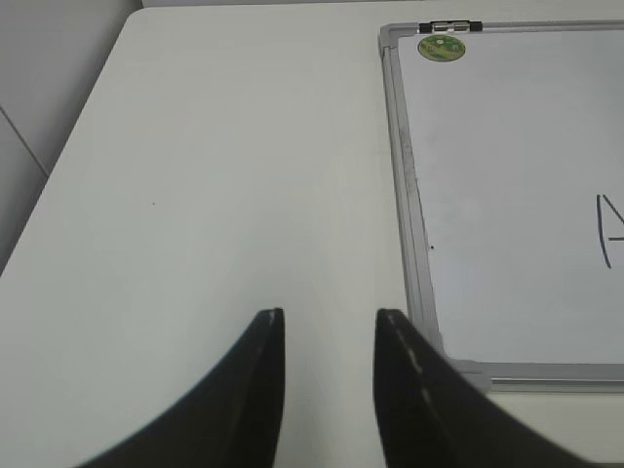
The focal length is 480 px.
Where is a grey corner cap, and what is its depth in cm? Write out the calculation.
Location: (391, 33)
Opposite edges: (380, 36), (414, 34)
Apparent size = sqrt((414 - 380)^2 + (36 - 34)^2) = 34 px
Real size ≈ 4.3 cm
Distance = focal length * real size / apparent size = 480 * 4.3 / 34 = 60.7 cm
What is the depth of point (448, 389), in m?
0.08
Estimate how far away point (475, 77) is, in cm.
54.9
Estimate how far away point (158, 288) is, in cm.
39.7
